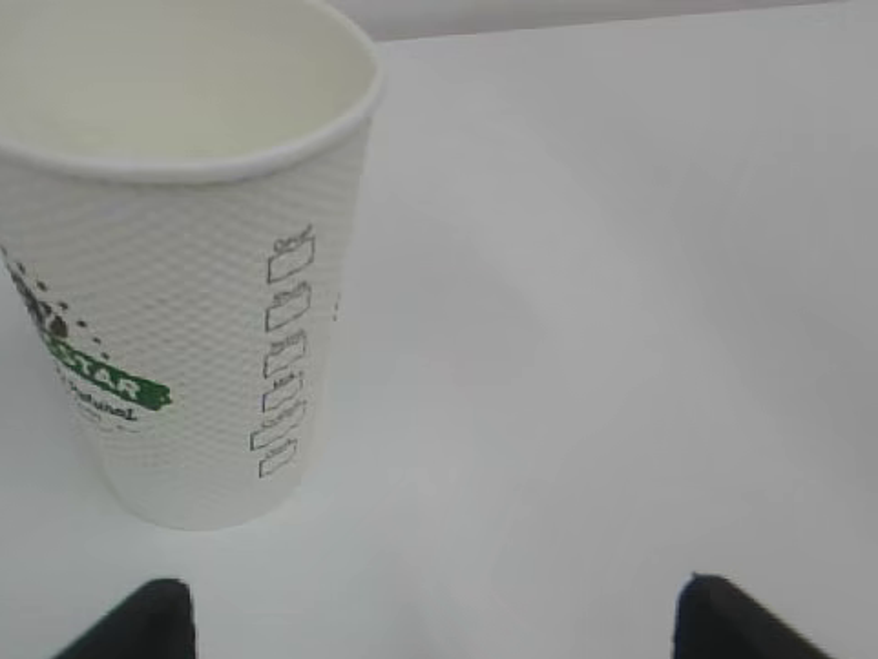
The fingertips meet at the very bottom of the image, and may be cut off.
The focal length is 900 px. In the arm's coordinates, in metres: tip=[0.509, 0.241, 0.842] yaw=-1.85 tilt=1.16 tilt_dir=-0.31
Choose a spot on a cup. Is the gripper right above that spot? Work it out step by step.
Cup: pixel (165, 256)
Where the gripper would land: below the image
Error right in the image ≈ -0.050 m
Error up in the image ≈ 0.072 m
Image right, in the arm's axes = (cos(yaw), sin(yaw)) = (cos(-1.85), sin(-1.85)) = (-0.276, -0.961)
Image up, in the arm's axes = (-sin(yaw), cos(yaw)) = (0.961, -0.276)
Move = error right * image right + error up * image up = -0.050 * (-0.276, -0.961) + 0.072 * (0.961, -0.276) = (0.083, 0.028) m
New position = tip + move = (0.509, 0.241) + (0.083, 0.028) = (0.592, 0.269) m
Distance to move = sqrt(0.083^2 + 0.028^2) = 0.088 m
Lined up (within 0.02 m)? 0.088 >= 0.02, so no
